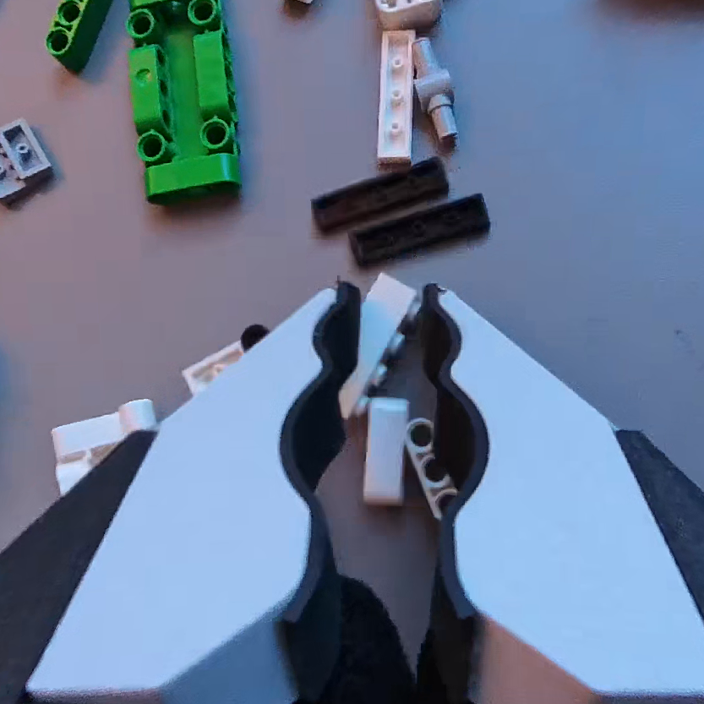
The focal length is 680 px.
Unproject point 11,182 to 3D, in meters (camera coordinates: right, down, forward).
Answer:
(-0.086, -0.043, 0.180)

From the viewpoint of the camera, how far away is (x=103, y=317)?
0.563 feet

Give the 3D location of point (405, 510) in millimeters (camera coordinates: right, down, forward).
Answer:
(13, 36, 150)

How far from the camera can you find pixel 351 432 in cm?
15.5

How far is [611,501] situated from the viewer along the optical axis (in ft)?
0.271

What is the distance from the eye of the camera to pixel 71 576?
0.248 feet

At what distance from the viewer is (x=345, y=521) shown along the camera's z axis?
0.153m

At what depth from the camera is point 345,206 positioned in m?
0.161

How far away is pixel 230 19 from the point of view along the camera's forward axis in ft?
0.581

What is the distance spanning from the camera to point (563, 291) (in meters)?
0.150

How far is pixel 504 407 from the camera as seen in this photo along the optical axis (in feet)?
0.326
